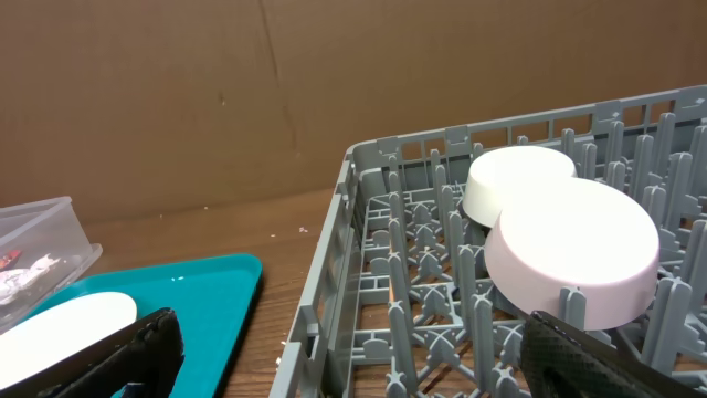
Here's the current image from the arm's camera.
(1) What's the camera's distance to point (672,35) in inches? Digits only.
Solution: 20.4
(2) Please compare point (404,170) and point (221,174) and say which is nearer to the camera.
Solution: point (404,170)
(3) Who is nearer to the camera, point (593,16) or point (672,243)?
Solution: point (672,243)
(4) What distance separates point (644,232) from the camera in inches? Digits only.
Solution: 9.4
